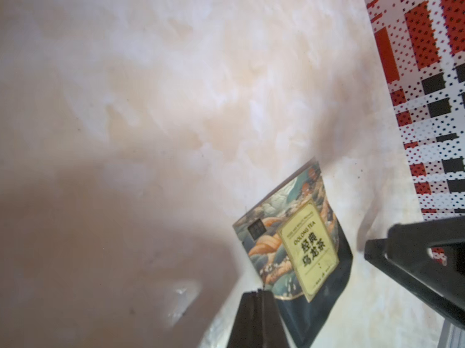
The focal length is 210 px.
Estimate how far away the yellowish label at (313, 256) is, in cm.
14.8
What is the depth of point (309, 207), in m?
0.146
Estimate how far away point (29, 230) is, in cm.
6.7
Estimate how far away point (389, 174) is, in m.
0.225
